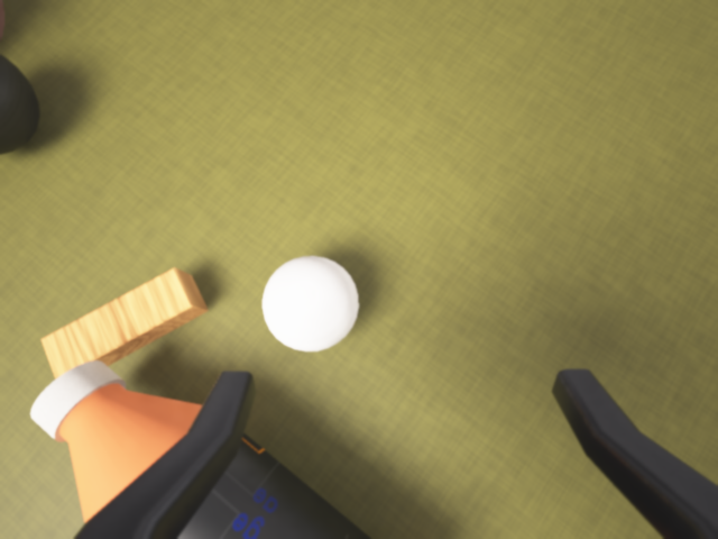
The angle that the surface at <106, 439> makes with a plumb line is 61 deg.
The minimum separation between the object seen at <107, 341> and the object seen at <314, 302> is 3.4 cm.
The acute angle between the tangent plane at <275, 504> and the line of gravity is 35 deg.
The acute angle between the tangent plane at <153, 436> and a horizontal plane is 45 deg.
